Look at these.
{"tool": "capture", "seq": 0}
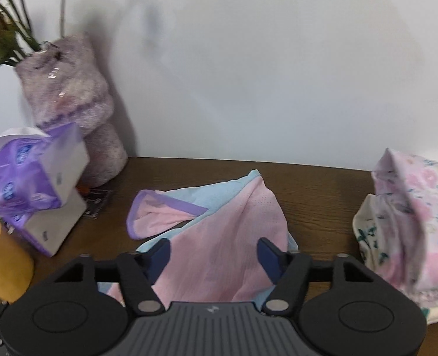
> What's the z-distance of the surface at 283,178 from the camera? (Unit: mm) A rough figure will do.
274
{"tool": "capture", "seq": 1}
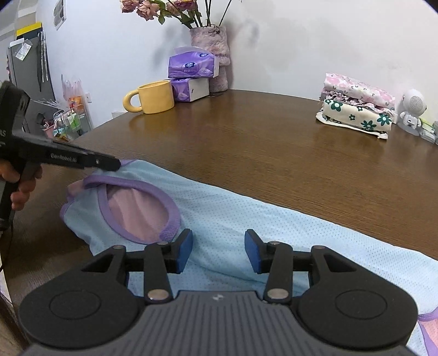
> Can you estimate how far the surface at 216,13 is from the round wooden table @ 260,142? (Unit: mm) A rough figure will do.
609
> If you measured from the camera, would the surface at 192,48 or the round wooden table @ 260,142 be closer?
round wooden table @ 260,142
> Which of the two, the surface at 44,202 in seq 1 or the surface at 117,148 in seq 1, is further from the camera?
surface at 117,148 in seq 1
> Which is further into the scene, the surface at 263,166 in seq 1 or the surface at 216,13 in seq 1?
surface at 216,13 in seq 1
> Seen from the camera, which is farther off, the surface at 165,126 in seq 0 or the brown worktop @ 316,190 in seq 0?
surface at 165,126 in seq 0
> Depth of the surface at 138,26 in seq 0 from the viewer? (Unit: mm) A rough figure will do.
240
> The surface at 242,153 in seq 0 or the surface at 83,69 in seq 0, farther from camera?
surface at 242,153 in seq 0
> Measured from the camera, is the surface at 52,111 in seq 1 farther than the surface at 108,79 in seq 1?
Yes.
